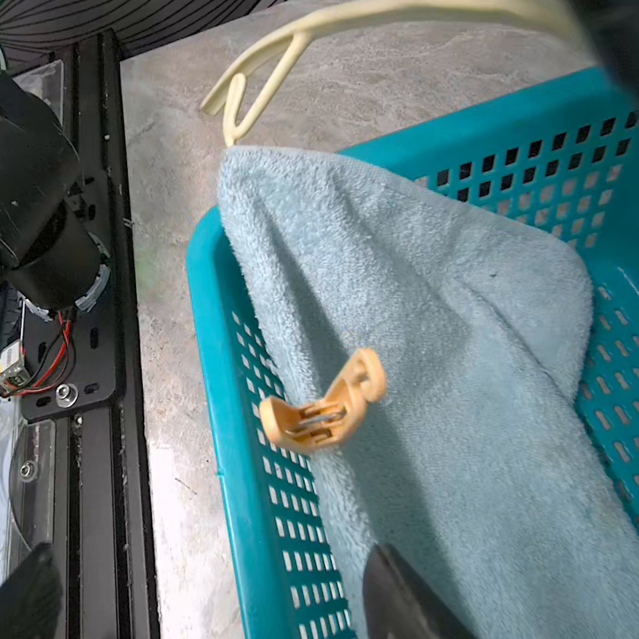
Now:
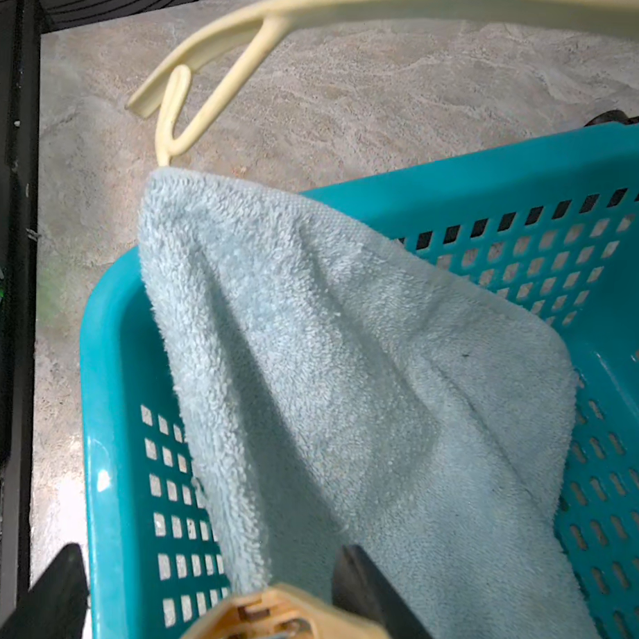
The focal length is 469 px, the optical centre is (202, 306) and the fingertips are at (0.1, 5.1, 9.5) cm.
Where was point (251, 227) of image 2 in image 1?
[296, 178]
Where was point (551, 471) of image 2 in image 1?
[570, 360]
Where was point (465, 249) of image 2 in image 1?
[478, 183]
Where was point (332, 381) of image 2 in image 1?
[367, 287]
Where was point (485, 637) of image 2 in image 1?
[506, 475]
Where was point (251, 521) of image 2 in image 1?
[306, 366]
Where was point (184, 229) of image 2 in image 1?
[249, 186]
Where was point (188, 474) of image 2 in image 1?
[264, 350]
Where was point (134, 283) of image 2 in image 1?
[218, 228]
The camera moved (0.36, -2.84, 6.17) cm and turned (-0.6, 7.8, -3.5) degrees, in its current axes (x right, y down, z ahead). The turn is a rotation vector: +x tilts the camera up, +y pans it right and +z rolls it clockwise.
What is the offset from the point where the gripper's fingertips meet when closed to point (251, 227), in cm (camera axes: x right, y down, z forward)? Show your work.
In image 1: (296, 178)
Lens distortion: small, but non-square pixels can throw off triangulation
Depth by eye ≈ 14.7 cm
Right of the camera ≈ 1.5 cm
Down from the camera ≈ -2.3 cm
Offset = (right, down, depth) − fingertips = (1.5, -2.3, 14.7) − (0.1, 5.1, 9.5) = (1.4, -7.4, 5.2) cm
Between the fingers? no
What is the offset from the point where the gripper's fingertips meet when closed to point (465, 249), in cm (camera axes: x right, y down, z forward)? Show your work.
In image 1: (478, 183)
Lens distortion: small
Corrected for the turn = (478, 183) rotated by (0.6, -7.8, 3.5) degrees = (405, 200)
Shift in x = 405 − 465 = -60 px
Pixels from centre = 405 − 202 = 203 px
Depth = (focal length × move right − pixels from centre × move ahead) / shift = (469 × 0.36 − 203 × 6.17) / (-60) = (168.84 − 1252.51) / (-60) = -1083.67 / (-60) = 18.1 cm
Right of the camera ≈ 10.2 cm
Down from the camera ≈ -2.0 cm
Offset = (right, down, depth) − fingertips = (10.2, -2.0, 18.1) − (0.1, 5.1, 9.5) = (10.1, -7.1, 8.6) cm
Between the fingers? no
